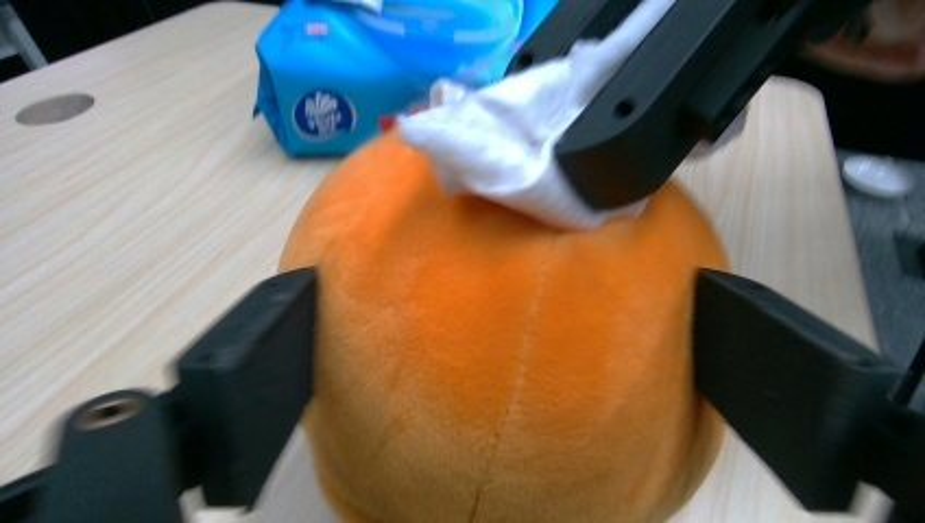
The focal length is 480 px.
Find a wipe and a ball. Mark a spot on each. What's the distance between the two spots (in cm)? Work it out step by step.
Wipe: at (502, 142), depth ≈ 7.5 cm
Ball: at (470, 286), depth ≈ 8.5 cm
Offset in the image plane ≈ 2.4 cm
Depth offset = 8.5 − 7.5 = 1.0 cm
Total distance = √(offset in the image plane² + depth offset²) = √(2.4² + 1.0²) = 2.6 cm
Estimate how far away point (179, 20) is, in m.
0.48
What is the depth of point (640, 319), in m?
0.09
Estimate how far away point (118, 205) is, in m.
0.26
